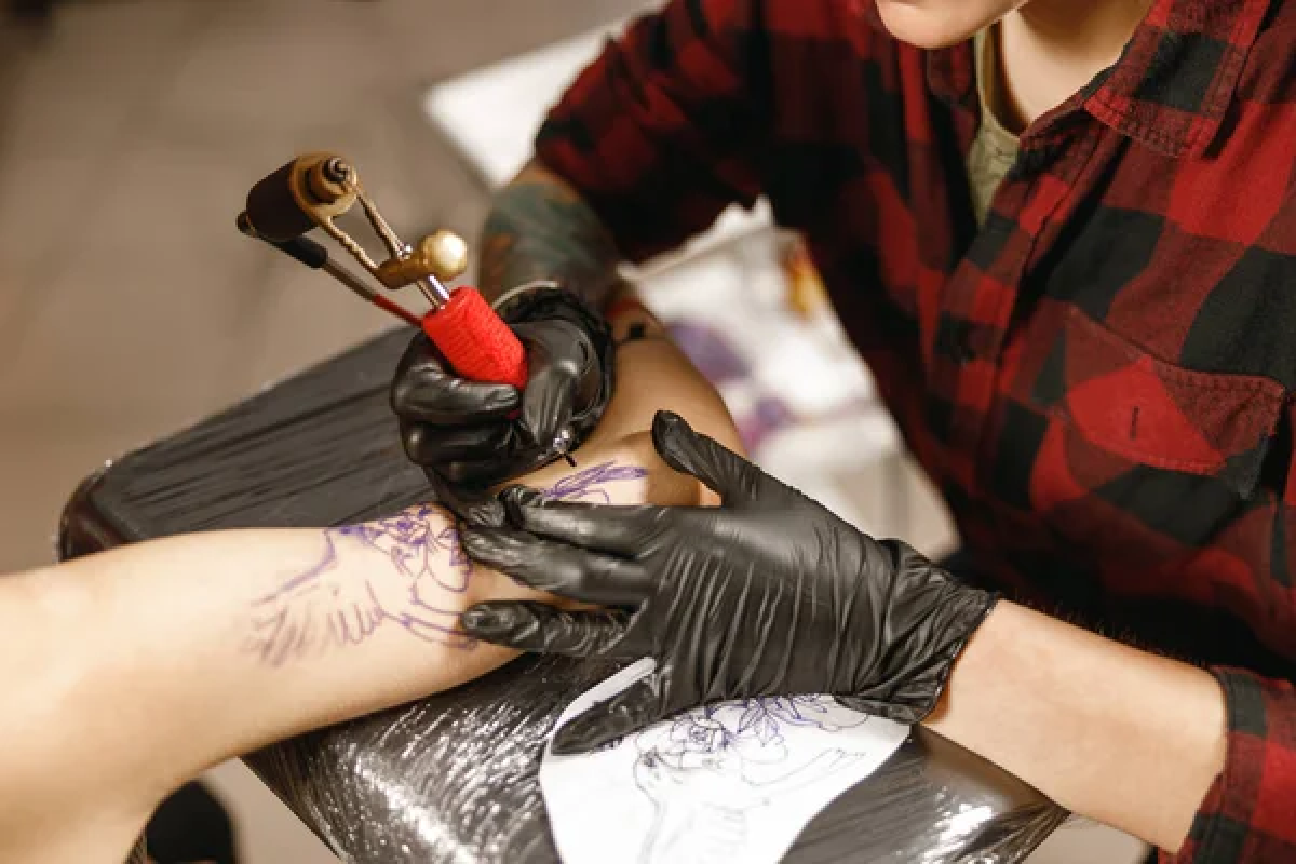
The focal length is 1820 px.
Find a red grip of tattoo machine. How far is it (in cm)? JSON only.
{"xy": [476, 340], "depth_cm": 72.2}
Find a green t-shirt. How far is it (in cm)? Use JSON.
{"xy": [990, 132], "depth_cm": 82.5}
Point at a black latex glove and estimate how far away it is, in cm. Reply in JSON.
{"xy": [726, 599], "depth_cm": 72.0}
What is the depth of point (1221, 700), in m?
0.73
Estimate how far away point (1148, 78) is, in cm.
73.6
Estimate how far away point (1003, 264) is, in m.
0.81
